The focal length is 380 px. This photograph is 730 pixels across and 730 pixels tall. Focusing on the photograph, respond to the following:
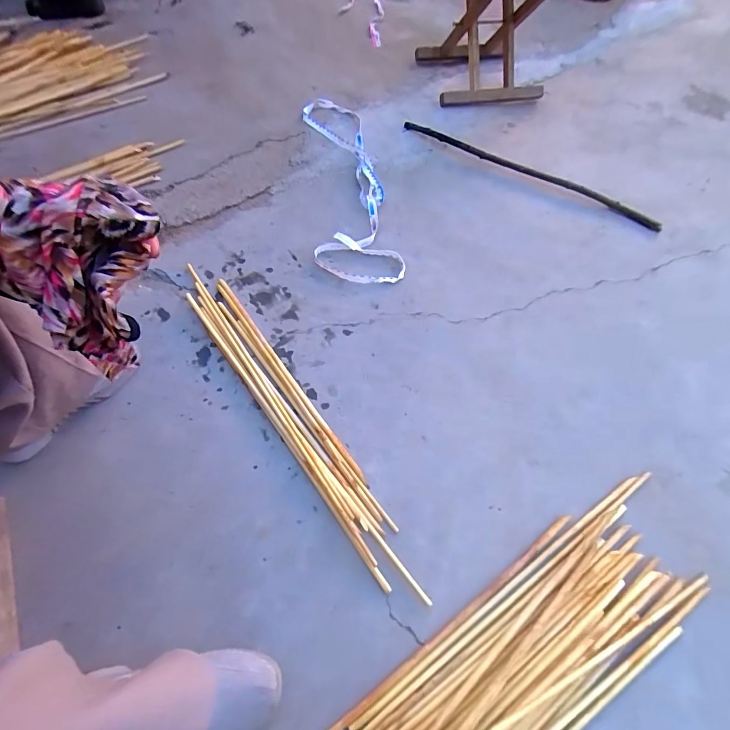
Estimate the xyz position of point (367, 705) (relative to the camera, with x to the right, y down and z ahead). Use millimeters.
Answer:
(4, 411, 454)

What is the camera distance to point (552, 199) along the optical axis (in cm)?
86.4

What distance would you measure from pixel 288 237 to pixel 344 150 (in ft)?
1.11

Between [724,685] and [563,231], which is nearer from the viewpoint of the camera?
[724,685]

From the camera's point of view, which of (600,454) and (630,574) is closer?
(630,574)

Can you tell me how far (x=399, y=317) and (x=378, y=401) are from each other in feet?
0.59

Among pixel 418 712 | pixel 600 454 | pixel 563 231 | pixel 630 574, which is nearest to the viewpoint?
pixel 418 712

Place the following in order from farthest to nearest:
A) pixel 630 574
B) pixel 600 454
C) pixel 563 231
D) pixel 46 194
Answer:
pixel 563 231 > pixel 600 454 > pixel 630 574 > pixel 46 194

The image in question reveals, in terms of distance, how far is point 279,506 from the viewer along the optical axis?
1.835ft

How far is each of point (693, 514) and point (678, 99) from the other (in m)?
1.15

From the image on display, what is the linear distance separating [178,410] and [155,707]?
1.482 ft

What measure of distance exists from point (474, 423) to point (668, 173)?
0.86 metres

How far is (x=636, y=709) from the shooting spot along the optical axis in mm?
463

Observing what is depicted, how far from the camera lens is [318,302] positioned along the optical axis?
0.74 meters

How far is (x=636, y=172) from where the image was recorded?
948 mm

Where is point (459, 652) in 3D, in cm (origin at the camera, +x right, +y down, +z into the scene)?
(11.9, 36.4, 47.7)

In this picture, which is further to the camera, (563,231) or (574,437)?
(563,231)

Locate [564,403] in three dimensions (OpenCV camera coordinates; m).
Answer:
(0.355, 0.069, 0.670)

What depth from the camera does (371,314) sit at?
2.401 feet

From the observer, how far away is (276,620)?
1.634 ft

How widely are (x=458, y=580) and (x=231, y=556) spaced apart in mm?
316

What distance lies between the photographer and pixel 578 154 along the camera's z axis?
3.196ft

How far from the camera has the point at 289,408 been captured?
2.040ft
